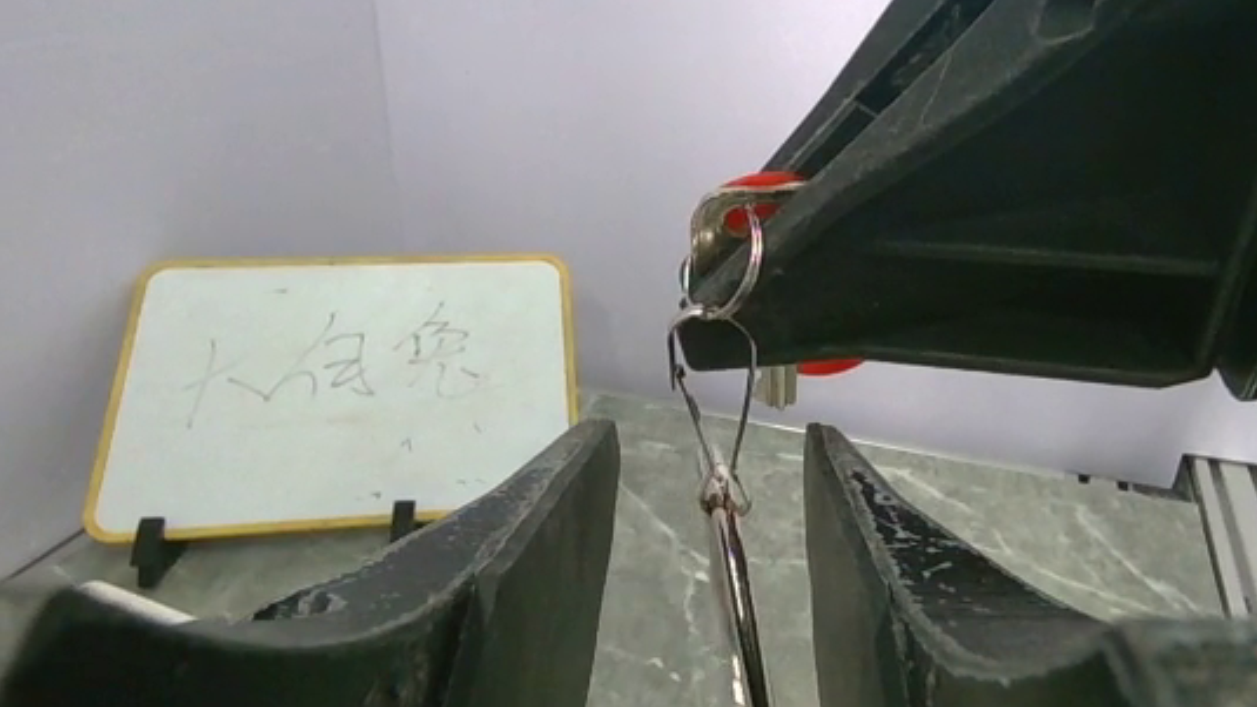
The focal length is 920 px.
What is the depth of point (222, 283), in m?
0.65
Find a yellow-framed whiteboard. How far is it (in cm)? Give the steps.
Location: (294, 395)
Edges: (108, 402), (577, 390)
Apparent size = √((577 − 108)² + (402 − 390)²) = 469 px
Physical size ≈ 30.2 cm
Depth = focal length × physical size / apparent size = 920 × 30.2 / 469 = 59.2 cm
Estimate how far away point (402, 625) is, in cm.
7.0
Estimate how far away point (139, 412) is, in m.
0.59
